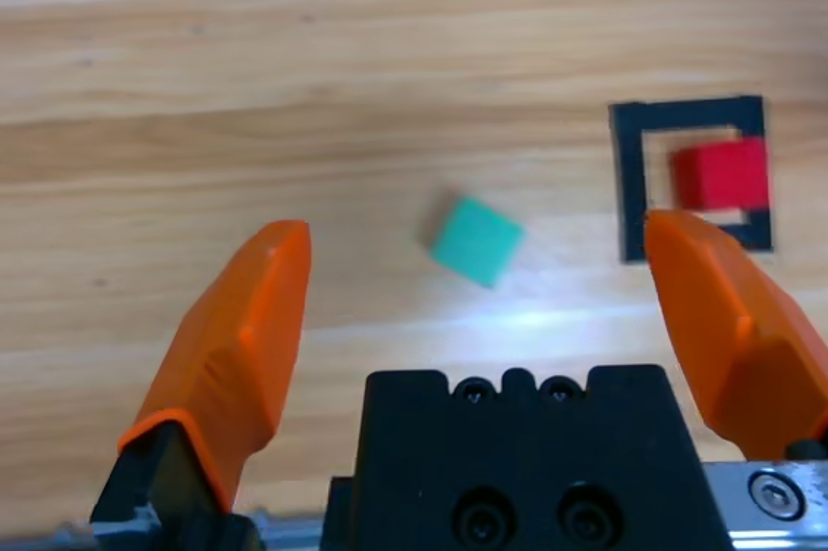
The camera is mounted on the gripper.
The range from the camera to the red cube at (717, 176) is 0.333 m.
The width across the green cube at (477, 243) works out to 0.042 m.
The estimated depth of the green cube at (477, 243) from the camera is 0.323 m.
